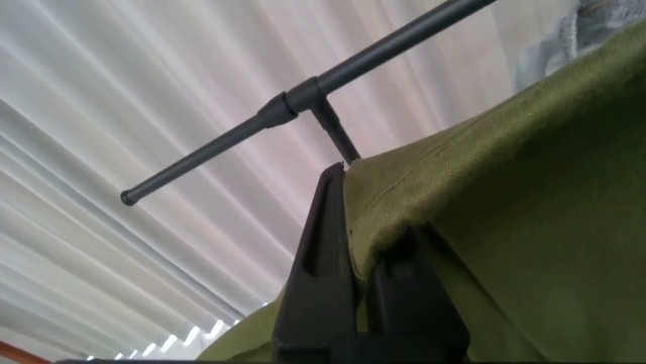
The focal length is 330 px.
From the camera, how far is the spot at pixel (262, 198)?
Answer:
1.22 m
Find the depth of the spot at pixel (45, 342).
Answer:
1.80 m
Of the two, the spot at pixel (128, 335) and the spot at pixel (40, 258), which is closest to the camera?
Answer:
The spot at pixel (40, 258)
